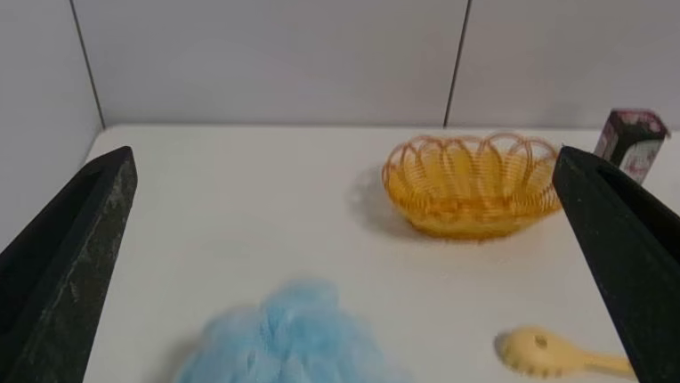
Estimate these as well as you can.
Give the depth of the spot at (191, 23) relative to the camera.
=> 583 mm
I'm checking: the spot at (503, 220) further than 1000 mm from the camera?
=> No
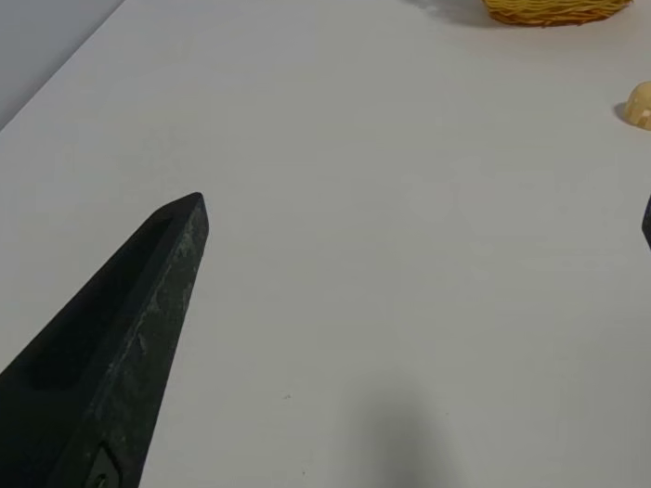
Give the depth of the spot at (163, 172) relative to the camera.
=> 348 mm
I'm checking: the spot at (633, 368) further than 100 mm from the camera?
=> Yes
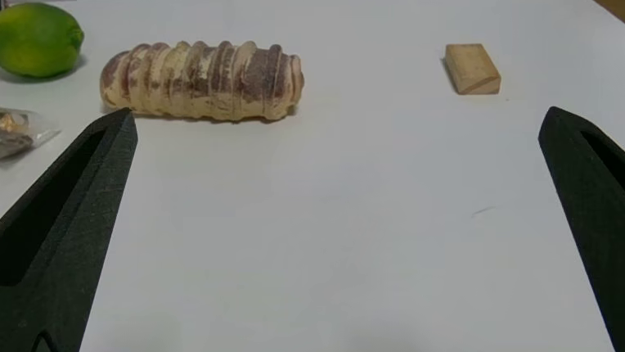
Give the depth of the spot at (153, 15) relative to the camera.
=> 574 mm
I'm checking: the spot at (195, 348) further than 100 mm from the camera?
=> Yes
